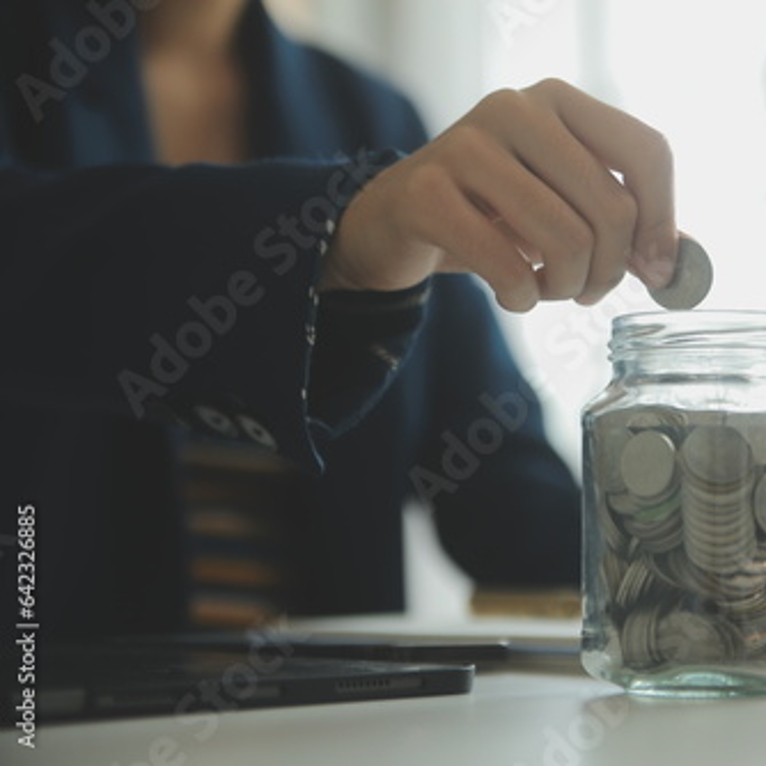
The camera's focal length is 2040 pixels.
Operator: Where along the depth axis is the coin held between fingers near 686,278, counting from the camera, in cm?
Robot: 68.2 cm
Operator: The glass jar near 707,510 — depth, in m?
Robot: 0.627 m
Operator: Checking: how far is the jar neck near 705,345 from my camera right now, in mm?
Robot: 662 mm
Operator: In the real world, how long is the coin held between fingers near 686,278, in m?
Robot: 0.024 m
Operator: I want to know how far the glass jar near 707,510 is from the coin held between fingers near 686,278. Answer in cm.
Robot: 9.2 cm
